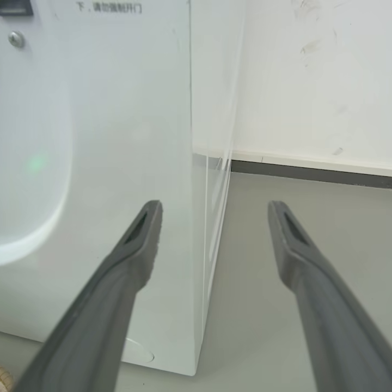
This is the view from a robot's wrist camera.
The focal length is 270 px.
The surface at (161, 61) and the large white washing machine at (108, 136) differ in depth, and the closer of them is the surface at (161, 61).
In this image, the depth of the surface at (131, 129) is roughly 0.15 m.
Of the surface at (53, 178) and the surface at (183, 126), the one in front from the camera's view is the surface at (183, 126).
